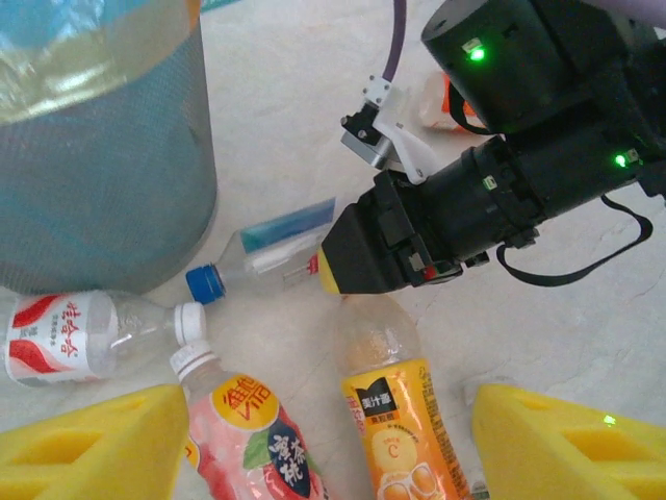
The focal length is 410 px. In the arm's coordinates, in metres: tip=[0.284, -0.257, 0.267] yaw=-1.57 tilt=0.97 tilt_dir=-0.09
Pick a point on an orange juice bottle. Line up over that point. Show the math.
Orange juice bottle: pixel (400, 436)
Where the gripper would land: (291, 453)
Gap right in the image ≈ 0.066 m
Gap up in the image ≈ 0.007 m
Image right, in the arm's axes = (cos(yaw), sin(yaw)) = (cos(-1.57), sin(-1.57)) = (0.001, -1.000)
Image up, in the arm's axes = (-sin(yaw), cos(yaw)) = (1.000, 0.001)
Move = gap right * image right + gap up * image up = 0.066 * (0.001, -1.000) + 0.007 * (1.000, 0.001) = (0.007, -0.066) m
Target = tip + move = (0.284, -0.257) + (0.007, -0.066) = (0.291, -0.323) m
Length of the move = sqrt(0.007^2 + (-0.066)^2) = 0.066 m
Already lined up (within 0.02 m)? 0.066 >= 0.02, so no
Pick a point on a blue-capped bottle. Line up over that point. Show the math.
Blue-capped bottle: pixel (265, 250)
Where the gripper would land: (291, 453)
Gap right in the image ≈ -0.025 m
Gap up in the image ≈ 0.154 m
Image right, in the arm's axes = (cos(yaw), sin(yaw)) = (cos(-1.57), sin(-1.57)) = (0.001, -1.000)
Image up, in the arm's axes = (-sin(yaw), cos(yaw)) = (1.000, 0.001)
Move = gap right * image right + gap up * image up = -0.025 * (0.001, -1.000) + 0.154 * (1.000, 0.001) = (0.154, 0.025) m
Target = tip + move = (0.284, -0.257) + (0.154, 0.025) = (0.438, -0.232) m
Length of the move = sqrt(0.154^2 + 0.025^2) = 0.156 m
Already lined up (within 0.02 m)? 0.156 >= 0.02, so no
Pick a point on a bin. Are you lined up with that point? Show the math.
Bin: pixel (104, 188)
Where the gripper would land: (291, 453)
Gap right in the image ≈ -0.112 m
Gap up in the image ≈ 0.127 m
Image right, in the arm's axes = (cos(yaw), sin(yaw)) = (cos(-1.57), sin(-1.57)) = (0.001, -1.000)
Image up, in the arm's axes = (-sin(yaw), cos(yaw)) = (1.000, 0.001)
Move = gap right * image right + gap up * image up = -0.112 * (0.001, -1.000) + 0.127 * (1.000, 0.001) = (0.127, 0.112) m
Target = tip + move = (0.284, -0.257) + (0.127, 0.112) = (0.411, -0.145) m
Length of the move = sqrt(0.127^2 + 0.112^2) = 0.169 m
Lined up (within 0.02 m)? 0.169 >= 0.02, so no
